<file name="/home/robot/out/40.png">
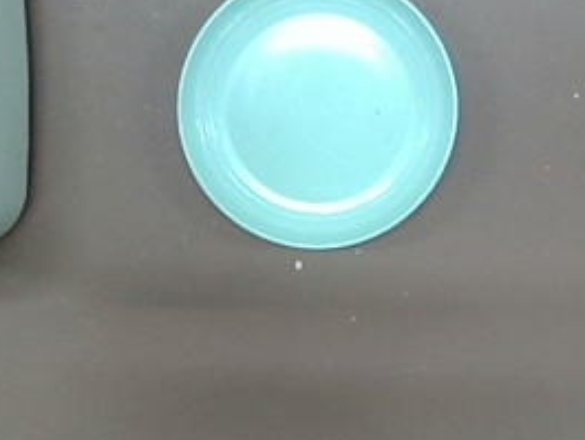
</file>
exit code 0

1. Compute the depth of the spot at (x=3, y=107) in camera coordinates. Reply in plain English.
Approximately 57.2 centimeters.
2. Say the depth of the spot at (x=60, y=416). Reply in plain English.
Somewhere near 67.6 centimeters.
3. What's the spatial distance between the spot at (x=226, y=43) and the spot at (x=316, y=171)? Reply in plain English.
~11.3 centimeters
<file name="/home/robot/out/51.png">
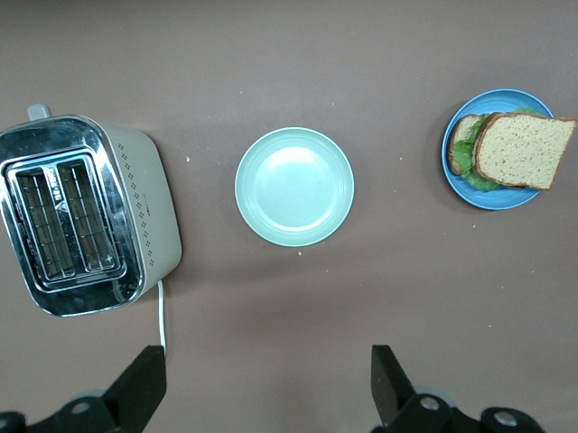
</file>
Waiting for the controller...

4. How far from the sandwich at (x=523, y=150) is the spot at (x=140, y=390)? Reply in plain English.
Estimated: 60.8 centimeters.
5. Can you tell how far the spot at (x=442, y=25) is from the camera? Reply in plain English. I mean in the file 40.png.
Approximately 61.2 centimeters.
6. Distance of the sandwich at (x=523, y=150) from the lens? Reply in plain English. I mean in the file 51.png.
I'd say 53.8 centimeters.
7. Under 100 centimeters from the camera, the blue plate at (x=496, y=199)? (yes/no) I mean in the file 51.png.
yes
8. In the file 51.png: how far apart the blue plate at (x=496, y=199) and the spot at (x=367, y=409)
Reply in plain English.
45.6 centimeters
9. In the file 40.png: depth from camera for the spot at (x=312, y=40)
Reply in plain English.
It's roughly 61.0 centimeters from the lens.
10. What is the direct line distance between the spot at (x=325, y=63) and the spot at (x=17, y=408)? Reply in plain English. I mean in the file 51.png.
They're about 84.8 centimeters apart.
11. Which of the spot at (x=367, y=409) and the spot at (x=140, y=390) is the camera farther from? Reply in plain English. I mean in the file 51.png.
The spot at (x=367, y=409) lies farther out.
